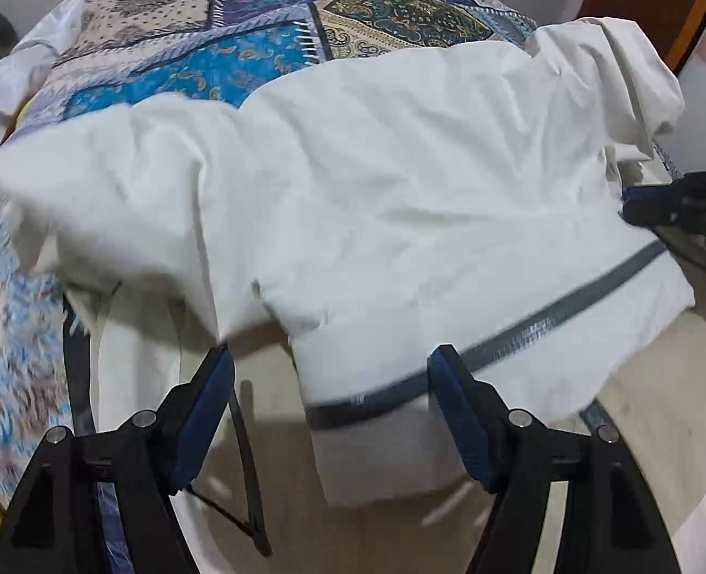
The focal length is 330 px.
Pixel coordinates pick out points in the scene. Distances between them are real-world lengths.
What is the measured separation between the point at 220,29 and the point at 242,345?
30.6 cm

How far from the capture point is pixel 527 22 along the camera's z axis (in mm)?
359

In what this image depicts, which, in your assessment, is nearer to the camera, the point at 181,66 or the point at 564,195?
the point at 564,195

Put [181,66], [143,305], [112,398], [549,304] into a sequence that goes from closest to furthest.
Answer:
1. [549,304]
2. [112,398]
3. [143,305]
4. [181,66]

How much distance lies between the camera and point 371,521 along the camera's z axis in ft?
0.444

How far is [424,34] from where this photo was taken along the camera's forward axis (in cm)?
24.4

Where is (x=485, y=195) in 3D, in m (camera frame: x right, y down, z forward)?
(0.072, -0.048, 0.164)

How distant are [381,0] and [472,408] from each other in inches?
14.61

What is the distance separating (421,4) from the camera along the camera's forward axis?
257 mm

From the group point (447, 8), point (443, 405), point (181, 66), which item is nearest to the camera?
point (443, 405)

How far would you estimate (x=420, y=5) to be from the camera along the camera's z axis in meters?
0.256

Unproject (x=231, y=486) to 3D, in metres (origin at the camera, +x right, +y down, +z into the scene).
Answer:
(-0.062, 0.107, 0.144)

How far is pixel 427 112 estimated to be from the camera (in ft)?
0.550

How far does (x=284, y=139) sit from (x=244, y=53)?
0.555 ft

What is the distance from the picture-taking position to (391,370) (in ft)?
0.362

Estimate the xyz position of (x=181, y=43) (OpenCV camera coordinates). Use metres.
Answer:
(-0.174, -0.250, 0.238)

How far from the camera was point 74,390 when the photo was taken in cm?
14.2

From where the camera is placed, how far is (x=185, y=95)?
0.232 metres

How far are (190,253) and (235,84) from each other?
0.645ft

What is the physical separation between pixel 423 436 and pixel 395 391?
0.020 metres

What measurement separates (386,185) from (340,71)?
87 millimetres

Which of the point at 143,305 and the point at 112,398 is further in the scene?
the point at 143,305

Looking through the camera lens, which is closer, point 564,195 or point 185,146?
point 185,146
